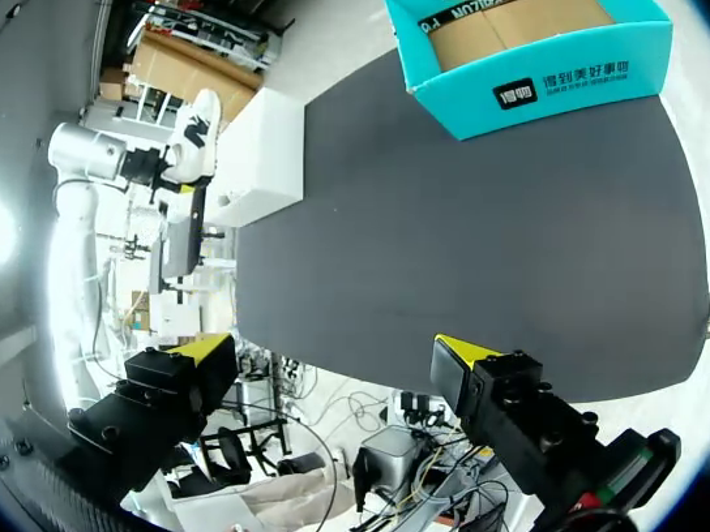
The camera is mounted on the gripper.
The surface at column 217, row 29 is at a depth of 2093 mm.
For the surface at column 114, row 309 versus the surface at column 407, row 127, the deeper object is the surface at column 114, row 309.
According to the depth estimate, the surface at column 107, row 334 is 1068 mm from the camera.
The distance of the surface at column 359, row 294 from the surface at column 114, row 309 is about 1445 mm.
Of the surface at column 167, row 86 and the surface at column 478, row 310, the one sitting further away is the surface at column 167, row 86.
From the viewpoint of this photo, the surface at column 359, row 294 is 532 mm away.
